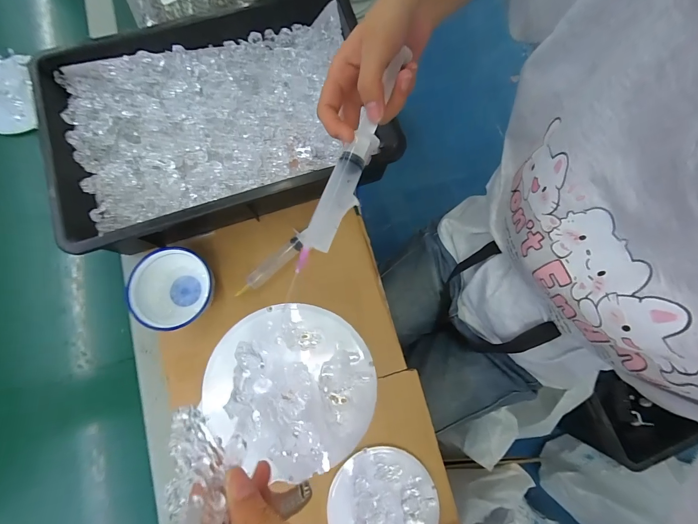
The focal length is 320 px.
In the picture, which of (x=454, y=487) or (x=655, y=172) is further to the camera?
(x=454, y=487)

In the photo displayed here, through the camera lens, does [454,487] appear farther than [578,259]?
Yes

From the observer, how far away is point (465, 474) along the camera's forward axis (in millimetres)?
858

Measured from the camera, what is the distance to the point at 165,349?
0.424m

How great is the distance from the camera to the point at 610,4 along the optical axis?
8.70 inches

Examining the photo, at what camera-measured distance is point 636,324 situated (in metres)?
0.237

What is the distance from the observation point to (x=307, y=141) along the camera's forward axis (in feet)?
1.458

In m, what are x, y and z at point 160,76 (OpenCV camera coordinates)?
(-0.263, -0.258, 0.439)

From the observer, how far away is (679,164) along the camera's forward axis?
18.7 cm

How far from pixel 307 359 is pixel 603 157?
0.878 feet

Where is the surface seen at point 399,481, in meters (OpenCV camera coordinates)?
(0.061, 0.265, 0.387)

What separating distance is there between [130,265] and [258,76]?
0.323 meters

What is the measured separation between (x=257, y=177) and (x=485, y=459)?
26.65 inches

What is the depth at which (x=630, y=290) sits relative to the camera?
245 mm

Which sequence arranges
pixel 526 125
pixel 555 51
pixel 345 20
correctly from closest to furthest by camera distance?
pixel 555 51, pixel 526 125, pixel 345 20

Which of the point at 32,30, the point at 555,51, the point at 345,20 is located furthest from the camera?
the point at 32,30

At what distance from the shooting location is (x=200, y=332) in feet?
1.369

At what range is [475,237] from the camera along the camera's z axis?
504mm

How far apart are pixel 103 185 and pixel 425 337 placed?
0.537 m

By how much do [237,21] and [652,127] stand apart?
480 mm

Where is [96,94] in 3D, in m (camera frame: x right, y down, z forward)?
(-0.336, -0.223, 0.419)

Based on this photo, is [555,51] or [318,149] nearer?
[555,51]

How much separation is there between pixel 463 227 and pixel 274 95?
353 mm
